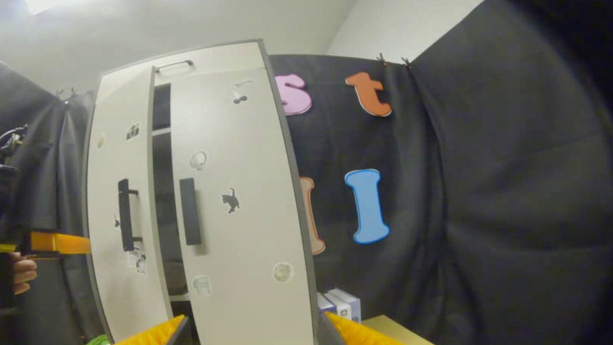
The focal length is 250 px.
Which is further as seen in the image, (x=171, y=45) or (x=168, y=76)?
(x=171, y=45)

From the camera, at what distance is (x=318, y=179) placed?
892mm

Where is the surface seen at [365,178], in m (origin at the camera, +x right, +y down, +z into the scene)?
(0.232, 0.019, 0.945)

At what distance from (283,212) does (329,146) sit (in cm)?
51.0

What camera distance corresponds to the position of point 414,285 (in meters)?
0.904

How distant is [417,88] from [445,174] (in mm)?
502

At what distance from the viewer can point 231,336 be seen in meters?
0.379

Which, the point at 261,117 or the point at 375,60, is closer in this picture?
the point at 261,117

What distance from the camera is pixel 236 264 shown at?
0.427 m

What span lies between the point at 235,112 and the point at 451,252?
1.048m

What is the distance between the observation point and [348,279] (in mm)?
834

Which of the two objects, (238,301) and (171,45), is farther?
(171,45)

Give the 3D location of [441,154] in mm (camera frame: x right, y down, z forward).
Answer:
(626, -122, 1010)

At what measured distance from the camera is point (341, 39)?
5.924 feet

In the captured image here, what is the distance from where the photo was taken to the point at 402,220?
0.948 m

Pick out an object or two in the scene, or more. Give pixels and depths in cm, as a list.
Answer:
- shoe cabinet (211, 203): 44.6 cm

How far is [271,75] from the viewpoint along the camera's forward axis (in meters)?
0.606

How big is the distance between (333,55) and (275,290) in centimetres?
115.3
